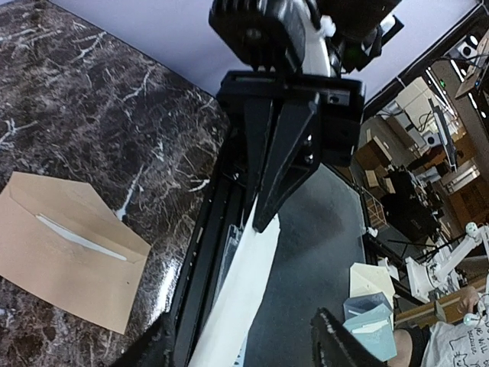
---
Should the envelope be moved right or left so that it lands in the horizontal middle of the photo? right
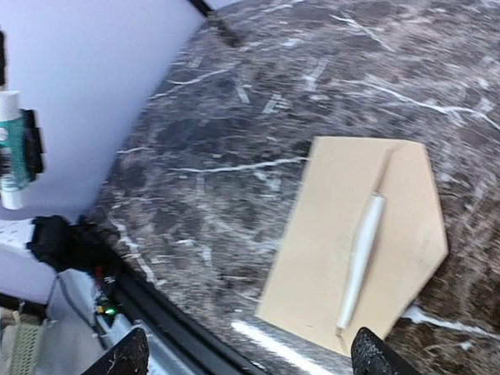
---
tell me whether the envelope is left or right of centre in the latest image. right
